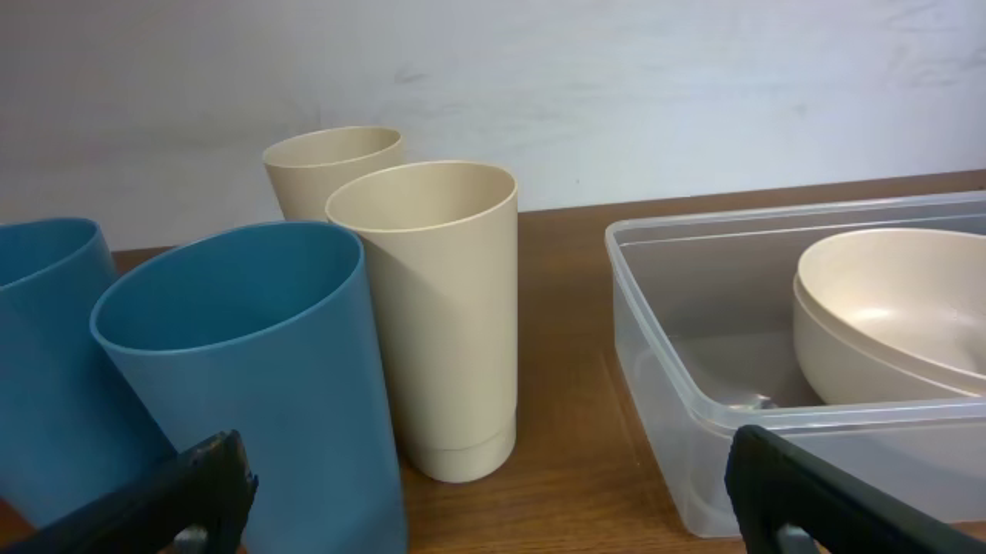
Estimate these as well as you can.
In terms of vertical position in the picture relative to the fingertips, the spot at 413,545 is further down.
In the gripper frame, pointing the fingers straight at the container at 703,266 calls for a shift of 15 centimetres to the right and 8 centimetres down.
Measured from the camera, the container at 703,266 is 36 centimetres away.
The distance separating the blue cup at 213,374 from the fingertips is 11 centimetres.
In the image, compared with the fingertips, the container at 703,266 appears higher.
